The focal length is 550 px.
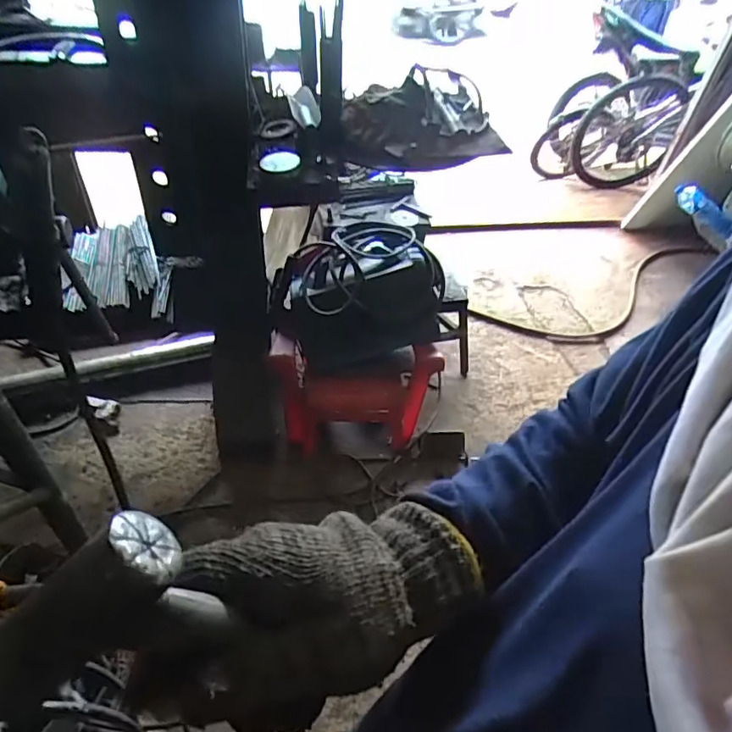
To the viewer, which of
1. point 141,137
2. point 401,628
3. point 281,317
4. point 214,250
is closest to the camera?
point 401,628

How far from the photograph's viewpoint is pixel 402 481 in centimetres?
152.4

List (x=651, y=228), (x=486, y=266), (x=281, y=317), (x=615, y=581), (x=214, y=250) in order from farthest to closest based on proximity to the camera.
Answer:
1. (x=651, y=228)
2. (x=486, y=266)
3. (x=281, y=317)
4. (x=214, y=250)
5. (x=615, y=581)

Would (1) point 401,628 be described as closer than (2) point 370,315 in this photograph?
Yes

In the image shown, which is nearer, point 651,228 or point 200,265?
point 200,265

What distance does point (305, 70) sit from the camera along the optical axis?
1264 millimetres

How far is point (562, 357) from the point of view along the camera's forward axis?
1.969 metres

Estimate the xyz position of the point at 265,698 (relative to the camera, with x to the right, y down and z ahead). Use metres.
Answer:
(-0.040, 0.133, 0.218)

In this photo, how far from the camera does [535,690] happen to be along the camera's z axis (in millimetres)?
216

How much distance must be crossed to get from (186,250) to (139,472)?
2.054 ft

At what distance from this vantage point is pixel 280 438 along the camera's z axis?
1.548 metres

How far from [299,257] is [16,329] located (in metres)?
0.771

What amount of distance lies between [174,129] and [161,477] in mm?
898

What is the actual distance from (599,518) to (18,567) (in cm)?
130.6

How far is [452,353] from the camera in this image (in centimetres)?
193.0

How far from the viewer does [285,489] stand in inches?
58.91

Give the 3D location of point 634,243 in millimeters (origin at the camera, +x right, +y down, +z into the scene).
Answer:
(1194, -545, 2432)

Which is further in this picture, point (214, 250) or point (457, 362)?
point (457, 362)

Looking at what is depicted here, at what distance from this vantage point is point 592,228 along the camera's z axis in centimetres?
249.8

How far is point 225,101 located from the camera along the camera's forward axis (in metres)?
1.119

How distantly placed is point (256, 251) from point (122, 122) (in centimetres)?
47.5

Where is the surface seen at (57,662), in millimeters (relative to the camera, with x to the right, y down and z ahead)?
(-101, 97, 179)

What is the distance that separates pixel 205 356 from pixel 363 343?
55.1cm
